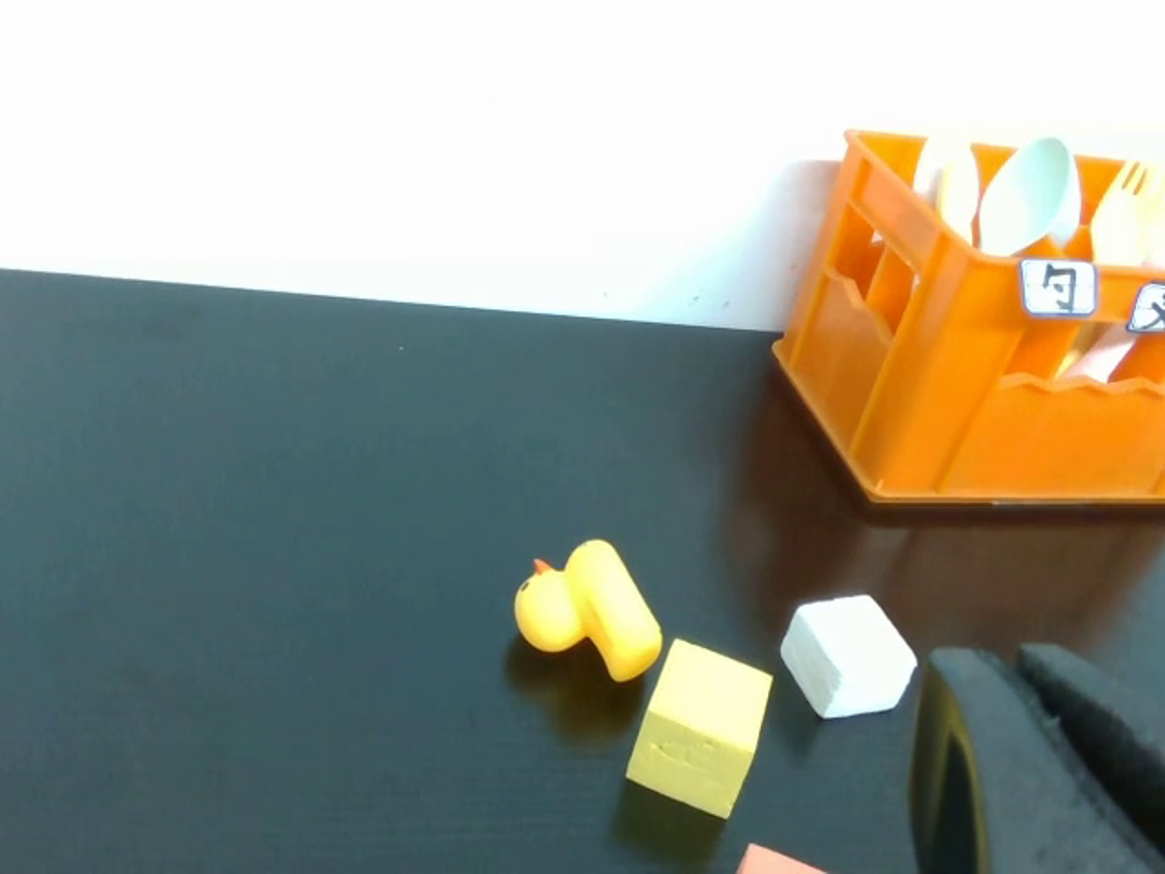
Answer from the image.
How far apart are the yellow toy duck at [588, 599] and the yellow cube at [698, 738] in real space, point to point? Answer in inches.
2.6 in.
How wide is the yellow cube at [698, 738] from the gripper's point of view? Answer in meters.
0.035 m.
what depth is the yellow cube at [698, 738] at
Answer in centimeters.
35.4 cm.
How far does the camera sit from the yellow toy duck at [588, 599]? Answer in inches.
15.5 in.
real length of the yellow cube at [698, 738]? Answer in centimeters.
5.0 cm.
